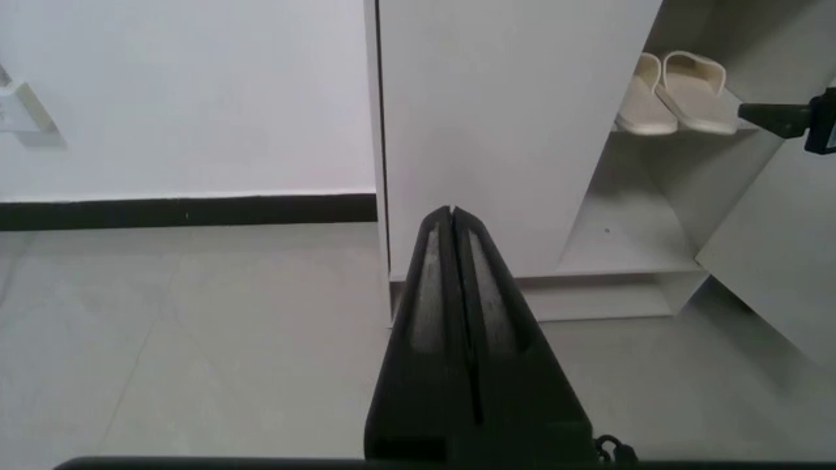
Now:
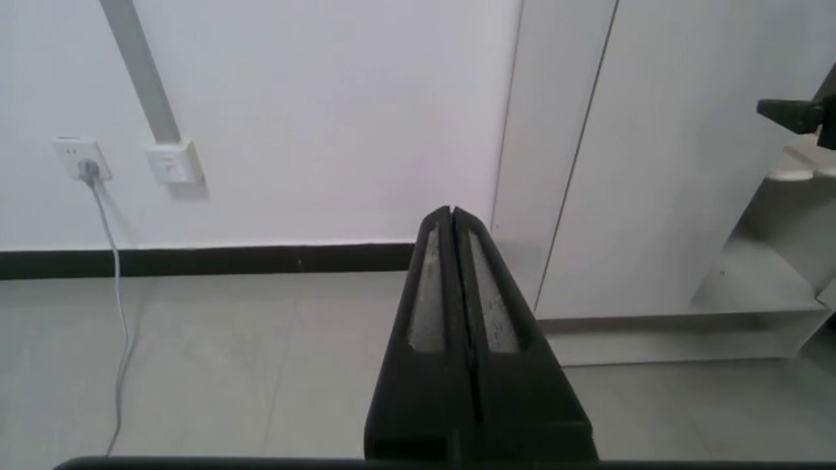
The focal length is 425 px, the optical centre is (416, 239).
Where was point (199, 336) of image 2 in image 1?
[69, 291]
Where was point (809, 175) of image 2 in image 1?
[672, 129]
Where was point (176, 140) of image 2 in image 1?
[5, 82]
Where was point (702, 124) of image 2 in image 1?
[512, 65]
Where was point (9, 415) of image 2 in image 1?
out of view
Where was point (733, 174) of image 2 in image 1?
[566, 124]
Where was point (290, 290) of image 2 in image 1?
[171, 244]
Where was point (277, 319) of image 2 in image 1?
[152, 274]
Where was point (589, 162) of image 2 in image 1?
[388, 110]
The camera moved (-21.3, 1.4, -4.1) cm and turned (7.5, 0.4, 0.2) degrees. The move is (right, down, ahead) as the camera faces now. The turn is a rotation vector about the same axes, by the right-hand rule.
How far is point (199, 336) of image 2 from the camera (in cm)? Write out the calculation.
Same point in image 1: (69, 291)
Lens distortion: small
Corrected for the turn = (69, 291) rotated by (-7.5, -0.4, -0.2) degrees = (55, 350)
Parallax in x = 55 − 199 = -144 px
Pixels from centre = 55 − 416 = -361 px
Depth = (focal length × move right − pixels from centre × move ahead) / parallax = (425 × (-21.3) − (-361) × (-4.1)) / (-144) = (-9052.5 − 1480.1) / (-144) = -10532.6 / (-144) = 73.1 cm
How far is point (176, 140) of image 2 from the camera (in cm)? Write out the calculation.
Same point in image 1: (5, 82)
Lens distortion: small
Corrected for the turn = (5, 82) rotated by (-7.5, -0.4, -0.2) degrees = (15, 143)
Parallax in x = 15 − 176 = -161 px
Pixels from centre = 15 − 416 = -401 px
Depth = (focal length × move right − pixels from centre × move ahead) / parallax = (425 × (-21.3) − (-401) × (-4.1)) / (-161) = (-9052.5 − 1644.1) / (-161) = -10696.6 / (-161) = 66.4 cm
